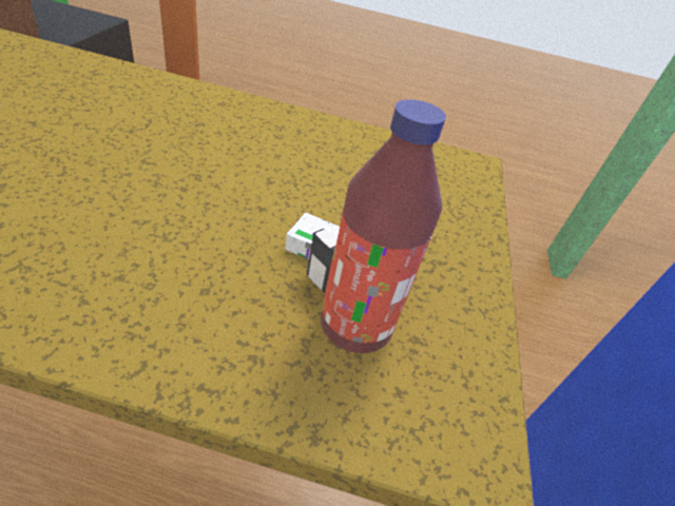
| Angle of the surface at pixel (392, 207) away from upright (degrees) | 26 degrees |
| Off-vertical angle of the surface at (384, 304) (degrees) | 0 degrees |
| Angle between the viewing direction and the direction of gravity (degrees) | 48 degrees |
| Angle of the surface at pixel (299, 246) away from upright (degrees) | 1 degree |
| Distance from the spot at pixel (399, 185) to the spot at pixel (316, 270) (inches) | 6 inches |
